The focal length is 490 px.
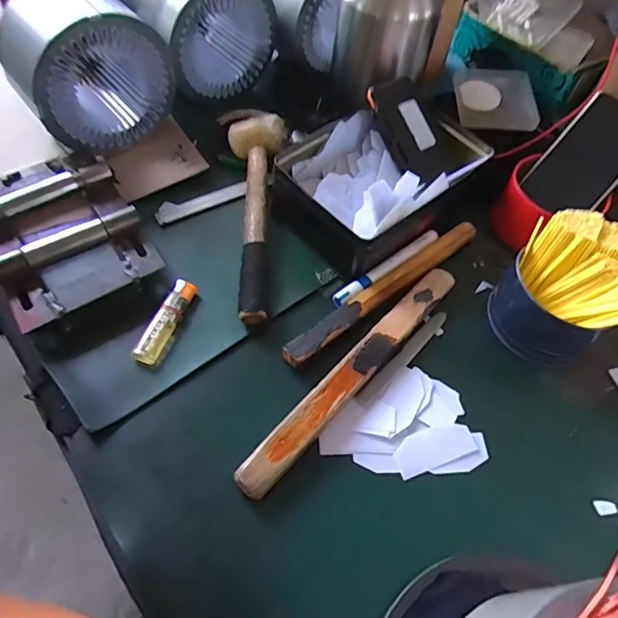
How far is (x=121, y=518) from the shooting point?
1.171 feet

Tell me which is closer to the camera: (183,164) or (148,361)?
(148,361)

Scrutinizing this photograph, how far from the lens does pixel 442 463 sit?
40.9 cm

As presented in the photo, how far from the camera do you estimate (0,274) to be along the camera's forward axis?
1.380ft

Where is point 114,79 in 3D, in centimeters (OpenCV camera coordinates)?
(-23.0, -27.2, 56.2)

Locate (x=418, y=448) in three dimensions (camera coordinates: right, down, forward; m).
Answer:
(0.091, 0.115, 0.412)

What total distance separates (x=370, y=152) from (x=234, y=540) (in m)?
0.409

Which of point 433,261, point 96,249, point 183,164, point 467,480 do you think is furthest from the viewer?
point 183,164

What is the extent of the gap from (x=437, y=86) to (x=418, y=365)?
1.494ft

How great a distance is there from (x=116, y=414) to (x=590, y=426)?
405 millimetres

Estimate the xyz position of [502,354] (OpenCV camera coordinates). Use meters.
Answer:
(0.184, 0.043, 0.467)

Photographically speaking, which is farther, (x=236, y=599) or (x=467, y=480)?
(x=467, y=480)

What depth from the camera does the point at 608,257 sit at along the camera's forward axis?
1.357 ft

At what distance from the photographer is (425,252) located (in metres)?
0.512

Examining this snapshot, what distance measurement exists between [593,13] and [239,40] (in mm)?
471

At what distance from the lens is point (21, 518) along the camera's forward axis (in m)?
1.142

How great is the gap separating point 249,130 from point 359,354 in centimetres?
29.7

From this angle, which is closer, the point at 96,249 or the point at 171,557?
the point at 171,557

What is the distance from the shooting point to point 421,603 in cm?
34.3

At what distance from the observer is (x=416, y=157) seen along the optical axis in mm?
536

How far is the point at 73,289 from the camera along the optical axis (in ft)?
1.427

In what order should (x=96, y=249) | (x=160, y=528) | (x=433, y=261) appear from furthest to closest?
(x=433, y=261) → (x=96, y=249) → (x=160, y=528)

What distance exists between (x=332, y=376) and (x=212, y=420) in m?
0.106
